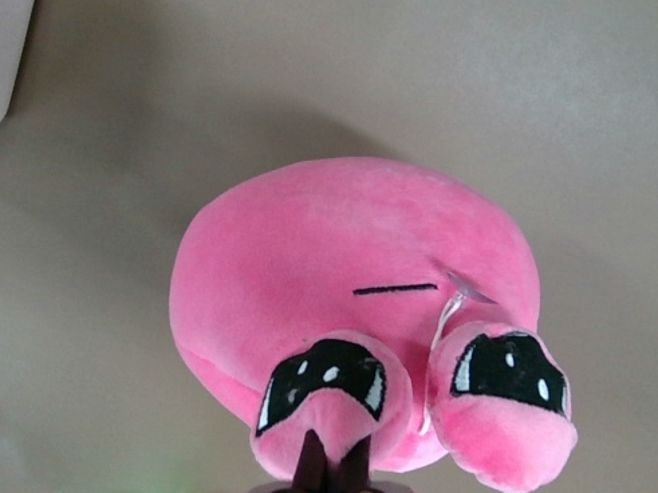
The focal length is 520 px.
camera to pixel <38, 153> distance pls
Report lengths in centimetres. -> 52.7 cm
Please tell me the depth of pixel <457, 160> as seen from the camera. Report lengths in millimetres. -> 463 mm
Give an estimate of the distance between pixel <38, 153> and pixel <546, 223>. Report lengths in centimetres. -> 48.9 cm
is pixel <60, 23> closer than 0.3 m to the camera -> No
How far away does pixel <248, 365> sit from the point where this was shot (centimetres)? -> 21.5 cm
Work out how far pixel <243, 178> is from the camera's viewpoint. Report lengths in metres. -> 0.501 m
